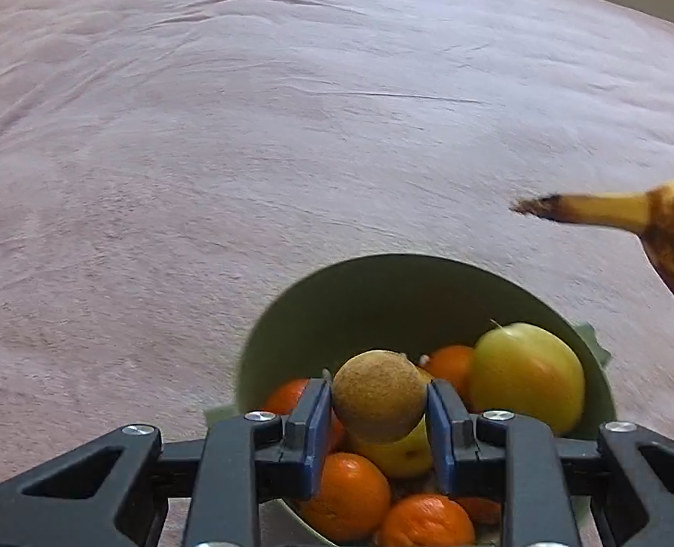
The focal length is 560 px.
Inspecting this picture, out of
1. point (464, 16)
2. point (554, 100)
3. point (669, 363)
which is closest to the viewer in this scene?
point (669, 363)

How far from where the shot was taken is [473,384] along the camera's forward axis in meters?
0.295

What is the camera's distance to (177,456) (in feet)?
0.316

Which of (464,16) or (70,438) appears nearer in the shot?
(70,438)

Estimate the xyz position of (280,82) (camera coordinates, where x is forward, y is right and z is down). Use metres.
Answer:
(0.673, -0.073, -0.237)

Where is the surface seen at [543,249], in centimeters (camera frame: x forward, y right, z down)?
(48.3, 18.5, -2.1)

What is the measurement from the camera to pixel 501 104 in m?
0.703

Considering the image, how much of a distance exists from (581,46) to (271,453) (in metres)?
1.099

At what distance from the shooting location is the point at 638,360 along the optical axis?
394mm

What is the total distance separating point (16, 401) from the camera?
312 millimetres

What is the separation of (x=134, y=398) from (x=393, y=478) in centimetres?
16.5

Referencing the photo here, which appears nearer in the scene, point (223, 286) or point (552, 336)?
point (552, 336)

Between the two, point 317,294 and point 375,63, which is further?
point 375,63

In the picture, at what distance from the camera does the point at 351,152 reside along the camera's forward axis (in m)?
0.568

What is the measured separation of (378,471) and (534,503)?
222 mm

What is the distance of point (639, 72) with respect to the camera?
914 mm

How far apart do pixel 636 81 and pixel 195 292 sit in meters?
0.870

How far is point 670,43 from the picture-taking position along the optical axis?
45.95 inches

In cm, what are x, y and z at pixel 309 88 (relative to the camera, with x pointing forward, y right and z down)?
(67.0, -3.6, -22.8)

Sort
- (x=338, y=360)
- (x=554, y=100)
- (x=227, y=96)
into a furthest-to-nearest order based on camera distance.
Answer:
(x=554, y=100) → (x=227, y=96) → (x=338, y=360)

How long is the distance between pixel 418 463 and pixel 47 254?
0.323 m

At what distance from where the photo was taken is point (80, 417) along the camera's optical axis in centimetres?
31.4

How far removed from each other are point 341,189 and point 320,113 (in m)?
0.149
